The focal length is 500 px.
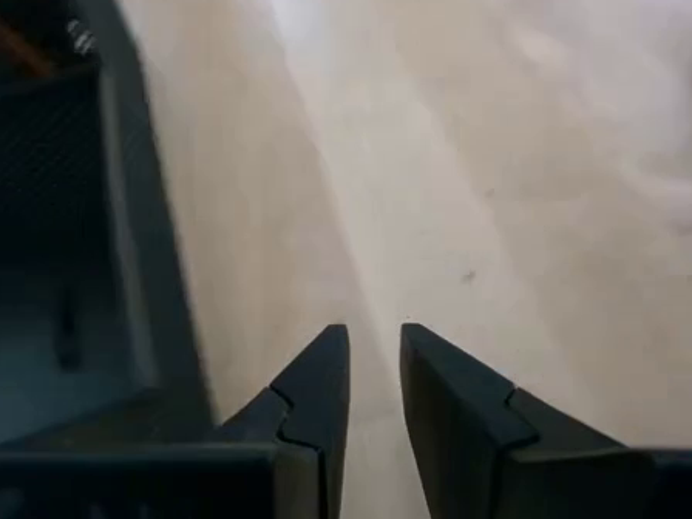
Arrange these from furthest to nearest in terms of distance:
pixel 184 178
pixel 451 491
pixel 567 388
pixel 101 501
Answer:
pixel 184 178 → pixel 567 388 → pixel 451 491 → pixel 101 501

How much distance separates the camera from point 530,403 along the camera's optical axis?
69 millimetres

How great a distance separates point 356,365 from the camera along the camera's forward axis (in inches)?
5.32

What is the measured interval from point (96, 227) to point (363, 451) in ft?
0.371

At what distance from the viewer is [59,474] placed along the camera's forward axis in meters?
0.034

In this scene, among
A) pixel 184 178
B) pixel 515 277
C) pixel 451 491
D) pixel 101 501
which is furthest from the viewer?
pixel 184 178

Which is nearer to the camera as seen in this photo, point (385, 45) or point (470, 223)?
point (470, 223)

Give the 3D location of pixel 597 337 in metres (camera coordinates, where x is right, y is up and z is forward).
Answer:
(0.066, -0.021, 0.135)

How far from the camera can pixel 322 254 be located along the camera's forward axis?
0.517ft

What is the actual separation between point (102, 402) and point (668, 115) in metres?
0.208

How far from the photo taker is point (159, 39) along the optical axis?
244mm

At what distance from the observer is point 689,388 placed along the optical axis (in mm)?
125

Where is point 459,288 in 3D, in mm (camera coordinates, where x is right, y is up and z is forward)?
(33, -8, 147)

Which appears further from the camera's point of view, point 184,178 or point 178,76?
point 178,76

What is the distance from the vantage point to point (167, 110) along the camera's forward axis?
0.684 feet

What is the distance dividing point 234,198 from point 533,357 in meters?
0.109

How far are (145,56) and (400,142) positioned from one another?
138mm

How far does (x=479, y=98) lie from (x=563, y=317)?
98mm

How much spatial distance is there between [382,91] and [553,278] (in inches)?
4.10

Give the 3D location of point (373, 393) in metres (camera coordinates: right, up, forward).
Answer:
(0.007, -0.035, 0.130)

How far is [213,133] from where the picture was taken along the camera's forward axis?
0.197m

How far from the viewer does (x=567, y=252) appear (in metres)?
0.151
